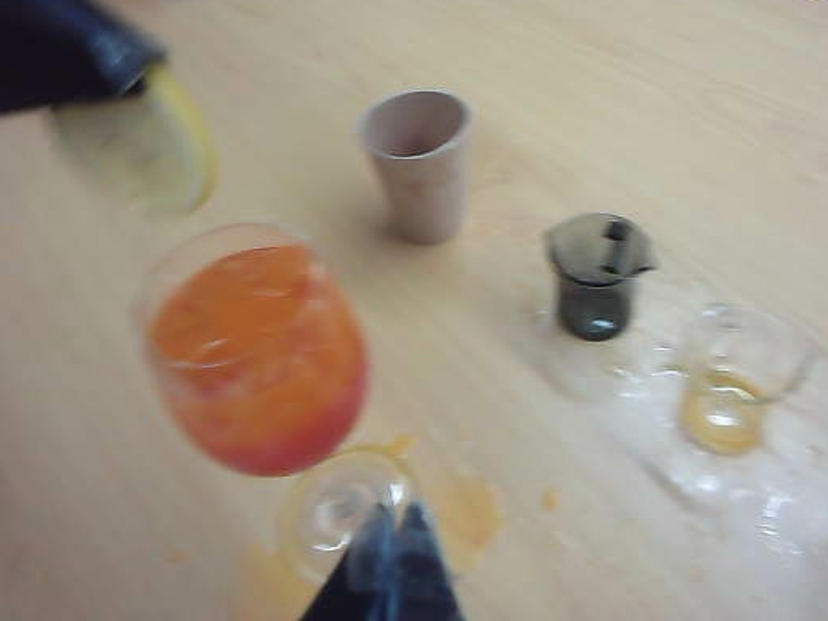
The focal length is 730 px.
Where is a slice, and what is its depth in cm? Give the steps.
Position in the image: (145, 143)
Edges: (117, 99), (170, 216)
Apparent size = √((170 − 117)² + (216 − 99)²) = 128 px
True size ≈ 4.2 cm
Depth = focal length × true size ÷ apparent size = 730 × 4.2 ÷ 128 = 24.0 cm
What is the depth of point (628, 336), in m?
0.462
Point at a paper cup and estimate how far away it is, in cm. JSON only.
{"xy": [416, 166], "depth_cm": 46.8}
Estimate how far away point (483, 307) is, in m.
0.490
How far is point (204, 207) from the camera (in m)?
0.586
